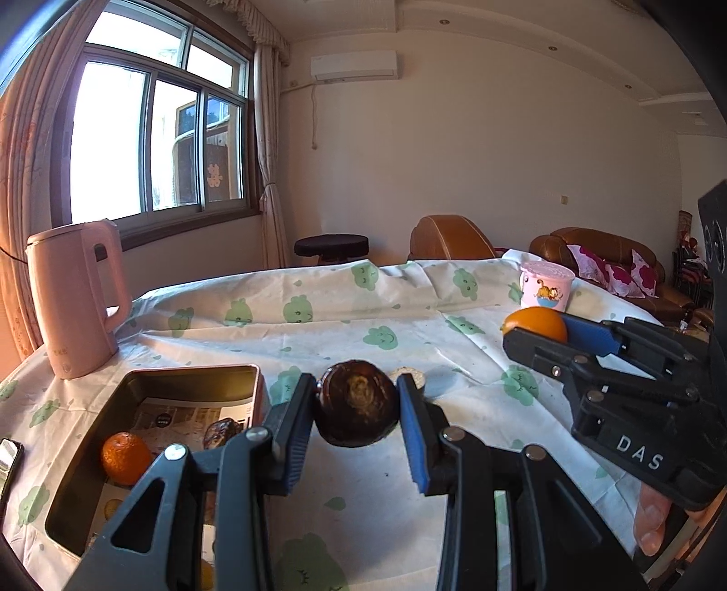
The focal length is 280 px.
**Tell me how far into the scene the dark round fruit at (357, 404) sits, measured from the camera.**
0.103 m

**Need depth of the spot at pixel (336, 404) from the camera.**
0.101 m

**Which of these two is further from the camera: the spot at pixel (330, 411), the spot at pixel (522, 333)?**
the spot at pixel (522, 333)

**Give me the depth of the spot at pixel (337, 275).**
0.445 m

